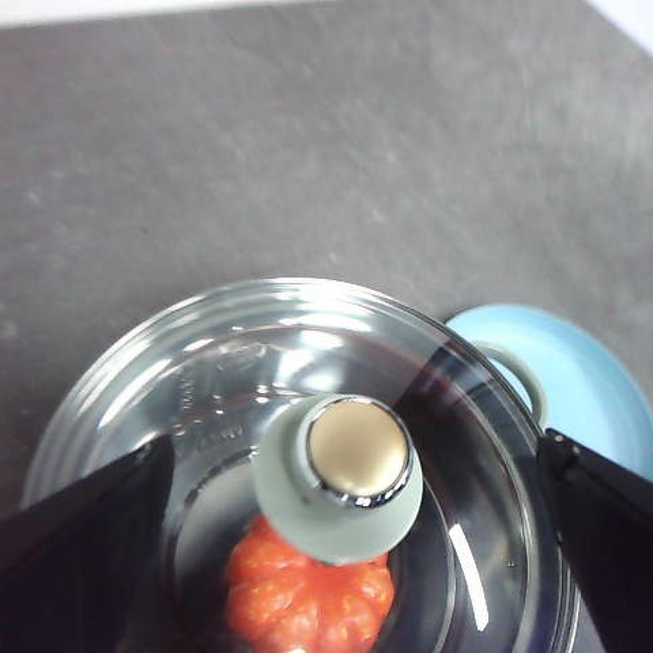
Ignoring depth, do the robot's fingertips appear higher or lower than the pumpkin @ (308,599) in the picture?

higher

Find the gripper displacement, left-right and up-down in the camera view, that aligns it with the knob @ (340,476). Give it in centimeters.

0.6 cm to the left and 5.7 cm down

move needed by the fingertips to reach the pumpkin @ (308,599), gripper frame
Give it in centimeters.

2.1 cm to the left, 12.8 cm down and 9.0 cm forward

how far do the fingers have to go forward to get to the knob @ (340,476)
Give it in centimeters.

7.5 cm

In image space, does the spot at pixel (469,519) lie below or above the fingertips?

below

